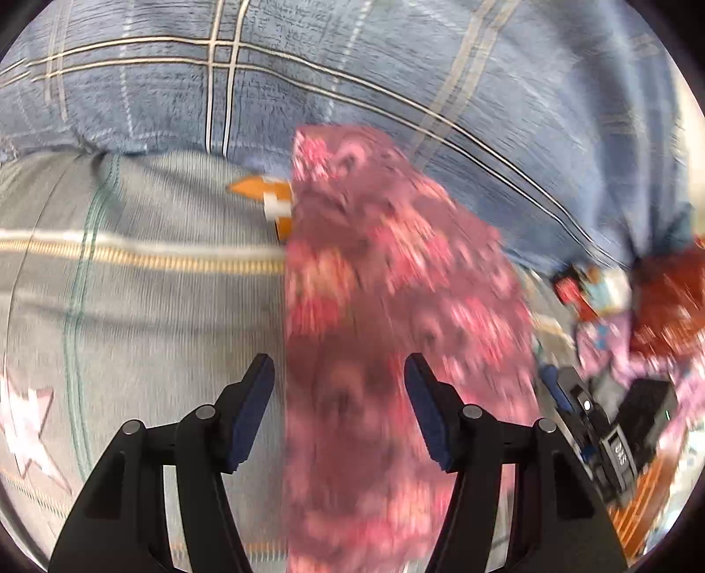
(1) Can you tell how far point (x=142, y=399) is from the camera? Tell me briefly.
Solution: Relative to the camera, point (x=142, y=399) sits at a depth of 125 mm.
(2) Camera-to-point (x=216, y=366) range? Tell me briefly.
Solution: The distance between the lens and point (x=216, y=366) is 151 mm.
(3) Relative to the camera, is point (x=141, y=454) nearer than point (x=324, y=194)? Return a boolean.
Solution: true
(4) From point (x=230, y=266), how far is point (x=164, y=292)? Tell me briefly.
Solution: Measured in 3D, the distance from point (x=230, y=266) to point (x=164, y=292) is 49 mm.
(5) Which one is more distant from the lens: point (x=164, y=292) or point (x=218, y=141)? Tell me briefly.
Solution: Comparing how far point (x=164, y=292) and point (x=218, y=141) are from the camera, the farther is point (x=218, y=141).
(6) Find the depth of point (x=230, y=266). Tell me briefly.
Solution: The estimated depth of point (x=230, y=266) from the camera is 169 mm.
